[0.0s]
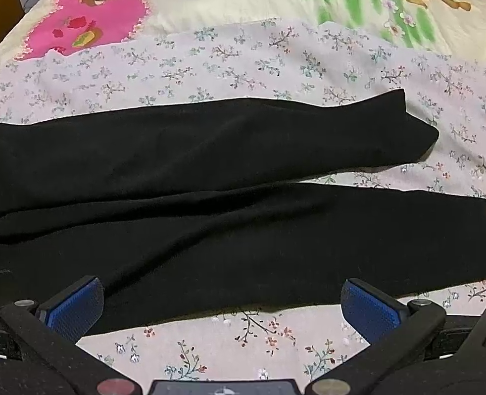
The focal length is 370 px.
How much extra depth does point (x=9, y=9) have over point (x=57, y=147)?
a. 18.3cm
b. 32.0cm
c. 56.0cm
c. 56.0cm
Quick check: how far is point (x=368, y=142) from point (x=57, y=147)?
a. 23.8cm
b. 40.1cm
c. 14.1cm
b. 40.1cm
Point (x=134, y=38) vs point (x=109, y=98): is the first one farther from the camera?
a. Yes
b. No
a. Yes
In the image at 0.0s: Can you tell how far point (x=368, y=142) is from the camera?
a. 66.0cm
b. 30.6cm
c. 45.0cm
c. 45.0cm
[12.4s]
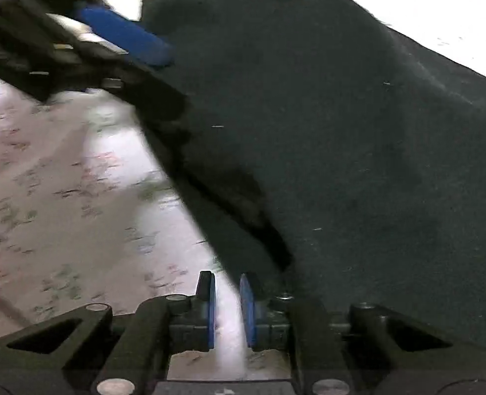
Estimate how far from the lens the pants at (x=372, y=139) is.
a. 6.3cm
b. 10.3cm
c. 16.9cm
c. 16.9cm
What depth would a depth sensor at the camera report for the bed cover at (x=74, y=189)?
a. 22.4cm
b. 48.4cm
a. 22.4cm
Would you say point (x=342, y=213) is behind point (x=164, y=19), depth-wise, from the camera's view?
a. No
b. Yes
a. No
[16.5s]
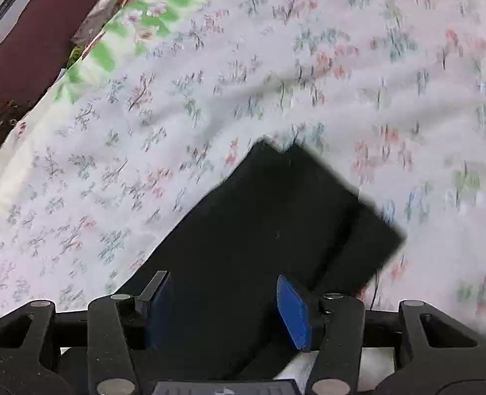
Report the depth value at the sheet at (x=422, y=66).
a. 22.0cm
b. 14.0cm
a. 22.0cm
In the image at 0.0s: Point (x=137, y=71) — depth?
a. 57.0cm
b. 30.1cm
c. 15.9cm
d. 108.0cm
a. 57.0cm
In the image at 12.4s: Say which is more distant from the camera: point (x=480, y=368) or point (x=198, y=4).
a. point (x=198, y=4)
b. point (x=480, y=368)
a. point (x=198, y=4)
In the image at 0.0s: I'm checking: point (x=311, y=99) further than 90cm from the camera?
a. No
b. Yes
a. No
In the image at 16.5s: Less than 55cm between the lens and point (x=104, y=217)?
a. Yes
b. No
a. Yes
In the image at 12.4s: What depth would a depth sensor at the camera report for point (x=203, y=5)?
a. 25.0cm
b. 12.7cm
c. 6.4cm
a. 25.0cm
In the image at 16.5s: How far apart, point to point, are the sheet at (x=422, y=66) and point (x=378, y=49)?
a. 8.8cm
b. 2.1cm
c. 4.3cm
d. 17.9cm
c. 4.3cm
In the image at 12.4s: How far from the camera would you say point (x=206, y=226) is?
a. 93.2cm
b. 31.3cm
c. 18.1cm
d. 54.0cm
c. 18.1cm
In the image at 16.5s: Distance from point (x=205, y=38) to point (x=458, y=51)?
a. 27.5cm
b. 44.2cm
a. 27.5cm
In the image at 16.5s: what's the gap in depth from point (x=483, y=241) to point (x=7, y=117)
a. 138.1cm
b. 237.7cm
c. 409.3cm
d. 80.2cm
a. 138.1cm
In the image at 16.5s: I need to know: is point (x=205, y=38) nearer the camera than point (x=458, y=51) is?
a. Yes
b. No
b. No
